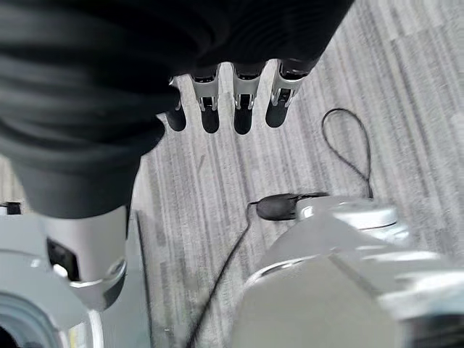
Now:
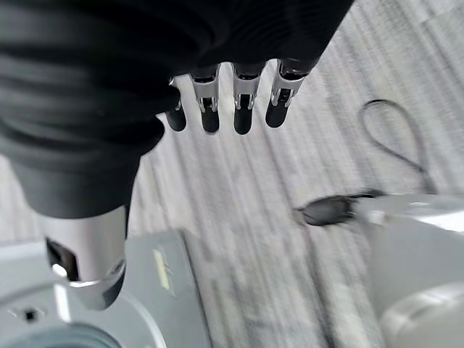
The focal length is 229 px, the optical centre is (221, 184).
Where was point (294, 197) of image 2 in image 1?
[252, 191]
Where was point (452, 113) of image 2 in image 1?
[401, 131]
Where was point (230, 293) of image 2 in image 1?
[177, 276]
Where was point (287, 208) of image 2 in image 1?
[244, 201]
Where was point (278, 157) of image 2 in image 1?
[241, 150]
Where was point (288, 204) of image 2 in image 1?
[246, 198]
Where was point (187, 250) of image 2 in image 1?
[140, 231]
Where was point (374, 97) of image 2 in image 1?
[337, 106]
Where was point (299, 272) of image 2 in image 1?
[245, 262]
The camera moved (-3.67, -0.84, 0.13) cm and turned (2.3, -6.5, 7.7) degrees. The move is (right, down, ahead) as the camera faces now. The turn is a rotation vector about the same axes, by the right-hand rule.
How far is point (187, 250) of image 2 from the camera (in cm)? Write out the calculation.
Match in image 1: (140, 231)
Lens distortion: small
With the camera's turn undone = (140, 231) rotated by (-2.3, 6.5, -7.7) degrees = (175, 248)
Disparity in x = 175 - 187 = -12 px
Pixels from centre = 175 - 221 = -46 px
Depth = (focal length * move right - pixels from centre * move ahead) / disparity = (229 * (-3.67) - (-46) * 0.13) / (-12) = (-840.43 - (-5.98)) / (-12) = -834.45 / (-12) = 69.5 cm
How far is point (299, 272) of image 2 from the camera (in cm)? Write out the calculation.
Match in image 1: (245, 262)
Lens distortion: small
With the camera's turn undone = (245, 262) rotated by (-2.3, 6.5, -7.7) degrees = (284, 268)
Disparity in x = 284 - 299 = -15 px
Pixels from centre = 284 - 221 = 63 px
Depth = (focal length * move right - pixels from centre * move ahead) / disparity = (229 * (-3.67) - 63 * 0.13) / (-15) = (-840.43 - 8.19) / (-15) = -848.62 / (-15) = 56.6 cm
